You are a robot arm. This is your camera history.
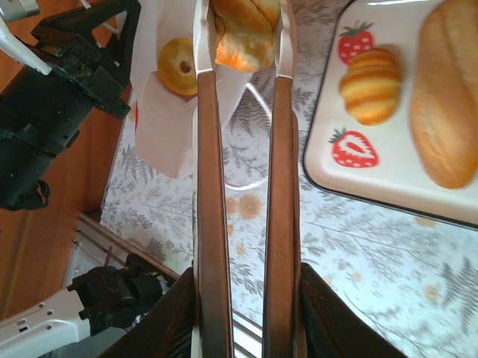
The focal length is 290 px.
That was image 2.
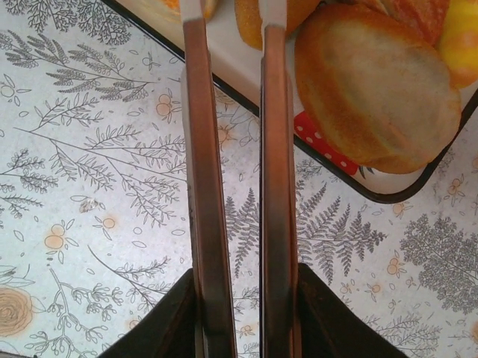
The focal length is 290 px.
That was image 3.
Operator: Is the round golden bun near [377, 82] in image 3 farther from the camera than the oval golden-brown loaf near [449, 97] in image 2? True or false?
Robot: False
